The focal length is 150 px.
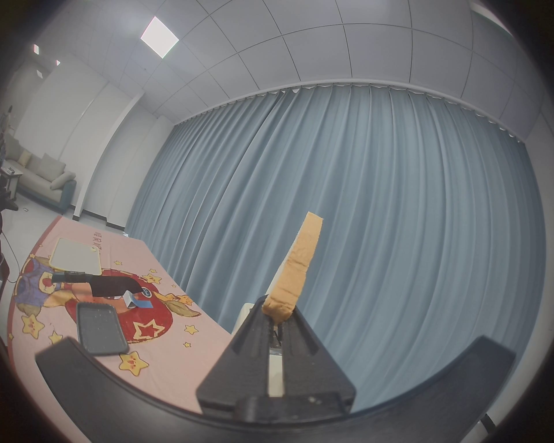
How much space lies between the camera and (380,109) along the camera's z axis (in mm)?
922

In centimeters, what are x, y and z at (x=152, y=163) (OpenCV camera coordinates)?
(-289.5, -133.6, 271.7)

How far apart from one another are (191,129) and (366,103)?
2.771 meters

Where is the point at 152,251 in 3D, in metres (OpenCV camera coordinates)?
(-1.645, 0.395, 1.613)

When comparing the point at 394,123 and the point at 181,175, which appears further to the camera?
the point at 181,175

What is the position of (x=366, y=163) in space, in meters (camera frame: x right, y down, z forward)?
(0.584, -0.383, 0.861)

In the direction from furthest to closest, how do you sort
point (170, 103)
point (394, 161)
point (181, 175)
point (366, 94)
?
point (170, 103), point (181, 175), point (366, 94), point (394, 161)

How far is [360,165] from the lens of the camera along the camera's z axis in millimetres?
892

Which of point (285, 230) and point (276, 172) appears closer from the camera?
point (285, 230)

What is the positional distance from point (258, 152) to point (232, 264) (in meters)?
0.994

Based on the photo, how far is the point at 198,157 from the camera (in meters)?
1.715

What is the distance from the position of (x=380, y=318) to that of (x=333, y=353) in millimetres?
320

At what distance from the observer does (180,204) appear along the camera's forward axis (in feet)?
5.180

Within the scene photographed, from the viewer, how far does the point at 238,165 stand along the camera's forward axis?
1.282 metres

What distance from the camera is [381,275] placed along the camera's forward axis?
68.0cm

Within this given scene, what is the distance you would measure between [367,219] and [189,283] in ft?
4.621

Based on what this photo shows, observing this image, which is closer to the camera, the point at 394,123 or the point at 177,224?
the point at 394,123

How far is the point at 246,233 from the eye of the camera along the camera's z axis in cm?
112.1

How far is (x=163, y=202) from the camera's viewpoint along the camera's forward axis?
1.813 metres

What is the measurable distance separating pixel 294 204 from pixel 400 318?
3.016 ft

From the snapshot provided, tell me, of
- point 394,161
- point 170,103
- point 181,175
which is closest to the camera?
point 394,161

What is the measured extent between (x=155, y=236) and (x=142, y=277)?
167.0 cm

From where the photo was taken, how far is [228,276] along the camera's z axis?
41.94 inches
